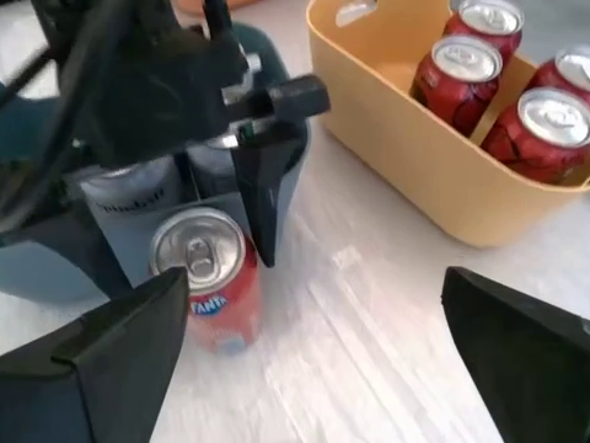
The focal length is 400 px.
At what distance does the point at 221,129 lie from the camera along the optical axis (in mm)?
154

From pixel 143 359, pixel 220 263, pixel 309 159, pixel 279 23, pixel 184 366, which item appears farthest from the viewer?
pixel 279 23

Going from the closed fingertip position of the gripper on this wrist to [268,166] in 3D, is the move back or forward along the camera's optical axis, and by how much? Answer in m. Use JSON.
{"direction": "forward", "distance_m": 0.107}

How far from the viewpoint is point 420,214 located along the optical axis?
15.33 inches

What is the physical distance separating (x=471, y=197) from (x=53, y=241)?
0.282 metres

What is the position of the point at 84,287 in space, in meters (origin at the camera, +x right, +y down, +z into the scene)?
(-0.168, 0.052, 0.312)

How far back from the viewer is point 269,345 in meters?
0.322

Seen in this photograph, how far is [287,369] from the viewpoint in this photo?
31.3 centimetres

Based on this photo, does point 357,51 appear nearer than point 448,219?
No

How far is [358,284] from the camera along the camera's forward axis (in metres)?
0.351

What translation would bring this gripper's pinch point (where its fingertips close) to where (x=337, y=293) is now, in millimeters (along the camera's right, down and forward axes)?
(28, 44, 237)

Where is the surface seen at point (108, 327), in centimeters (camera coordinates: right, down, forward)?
(-3.3, 1.9, 6.9)

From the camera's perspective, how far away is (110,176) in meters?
0.238

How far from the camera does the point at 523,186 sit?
0.267 m

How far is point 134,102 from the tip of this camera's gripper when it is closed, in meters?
0.097

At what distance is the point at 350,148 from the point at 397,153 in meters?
0.073

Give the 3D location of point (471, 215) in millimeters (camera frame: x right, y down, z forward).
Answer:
(144, -5, 330)

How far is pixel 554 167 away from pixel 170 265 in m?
0.266

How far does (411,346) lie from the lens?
325mm

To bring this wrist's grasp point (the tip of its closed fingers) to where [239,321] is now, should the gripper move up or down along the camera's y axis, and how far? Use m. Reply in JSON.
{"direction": "down", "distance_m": 0.046}

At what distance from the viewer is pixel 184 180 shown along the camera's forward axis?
303 mm

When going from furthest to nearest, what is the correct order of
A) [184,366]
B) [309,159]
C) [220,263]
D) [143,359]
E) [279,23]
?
[279,23] > [309,159] > [184,366] > [220,263] > [143,359]

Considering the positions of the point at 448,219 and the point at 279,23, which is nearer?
the point at 448,219

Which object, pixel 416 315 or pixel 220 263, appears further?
pixel 416 315

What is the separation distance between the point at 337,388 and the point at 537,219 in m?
0.199

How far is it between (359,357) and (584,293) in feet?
0.687

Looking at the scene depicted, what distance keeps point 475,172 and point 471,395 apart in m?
0.169
